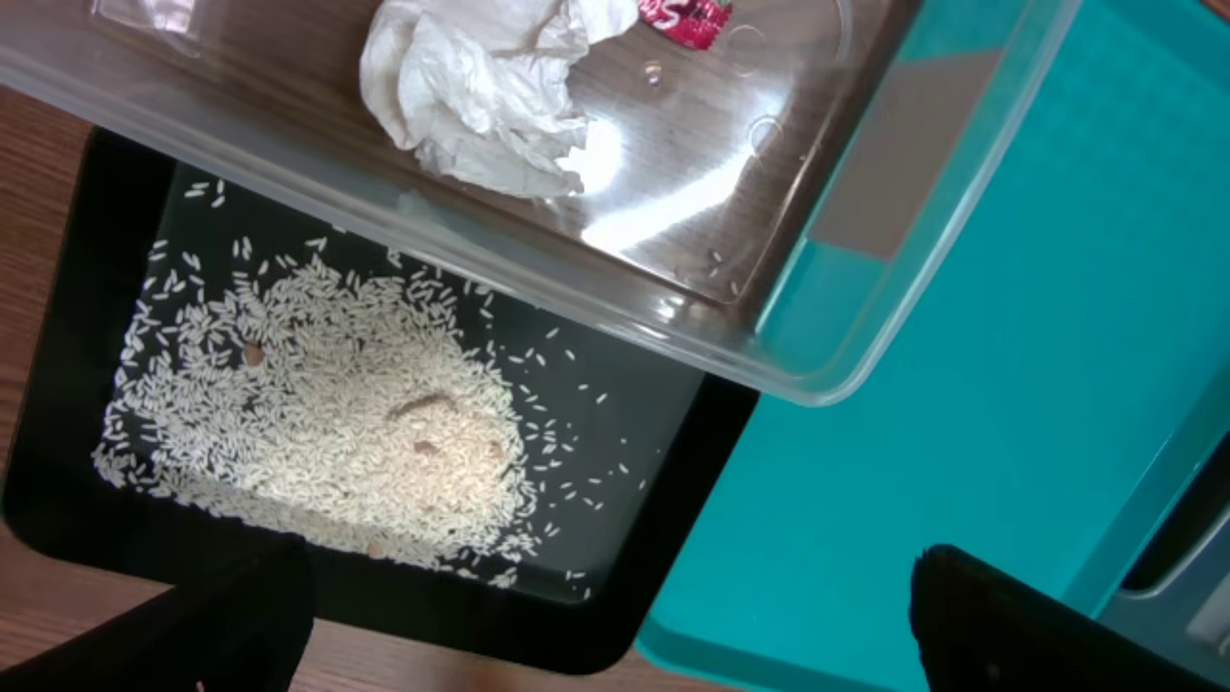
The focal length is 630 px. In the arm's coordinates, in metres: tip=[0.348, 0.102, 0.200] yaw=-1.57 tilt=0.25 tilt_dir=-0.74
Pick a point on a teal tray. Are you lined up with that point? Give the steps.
Teal tray: at (1027, 431)
Where the gripper would land: (540, 303)
Error right in the picture ≈ 0.280 m
Error up in the picture ≈ -0.082 m
Picture right, in the arm's axes = (cos(yaw), sin(yaw)) = (cos(-1.57), sin(-1.57)) = (0.001, -1.000)
Picture up, in the arm's axes = (-sin(yaw), cos(yaw)) = (1.000, 0.001)
Move = error right × picture right + error up × picture up = 0.280 × (0.001, -1.000) + (-0.082) × (1.000, 0.001) = (-0.082, -0.280) m
Target = tip + move = (0.348, 0.102) + (-0.082, -0.280) = (0.266, -0.178) m
Length of the move = √((-0.082)² + (-0.280)²) = 0.292 m
Lined up (within 0.02 m)? 0.292 ≥ 0.02, so no
